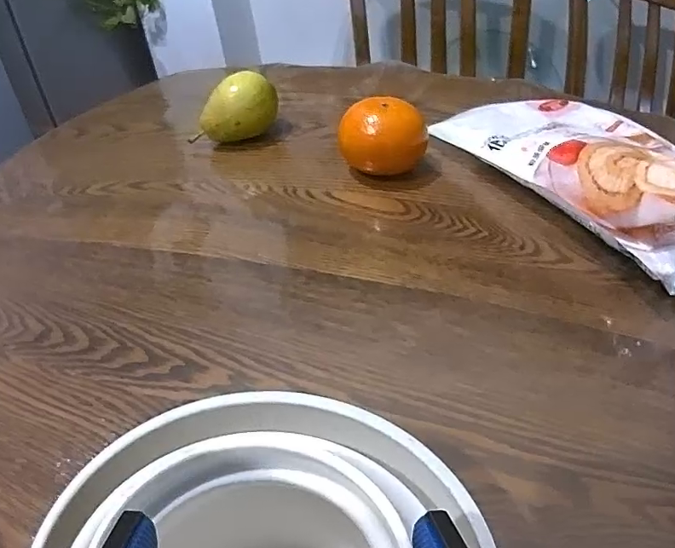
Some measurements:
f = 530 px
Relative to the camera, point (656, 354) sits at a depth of 23.5 cm.
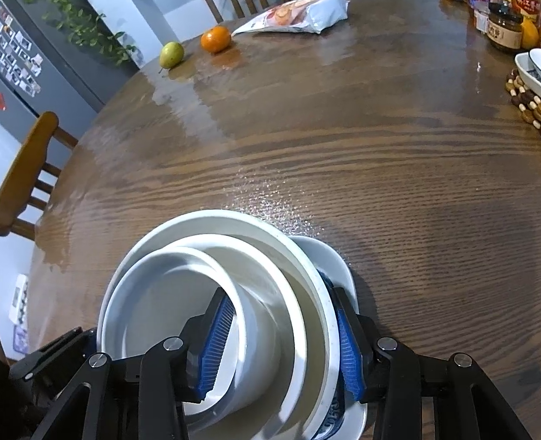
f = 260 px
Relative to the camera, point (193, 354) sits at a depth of 7.3 cm.
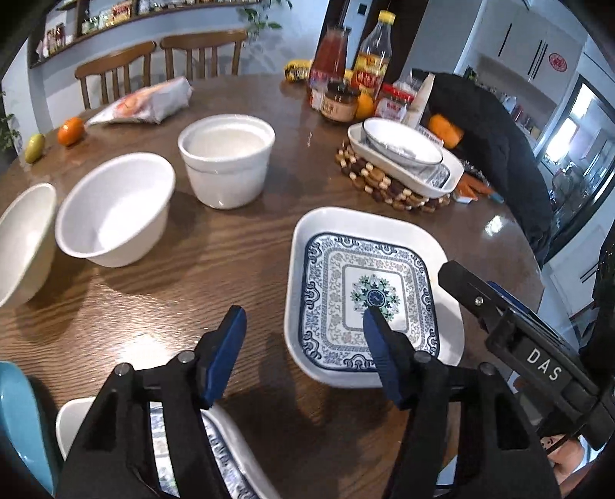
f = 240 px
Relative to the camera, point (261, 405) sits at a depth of 12.1 cm.
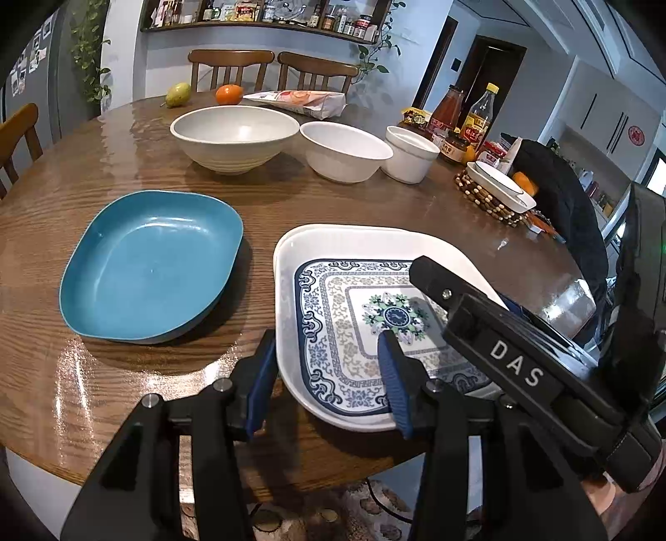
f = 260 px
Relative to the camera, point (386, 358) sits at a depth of 10.4 cm.
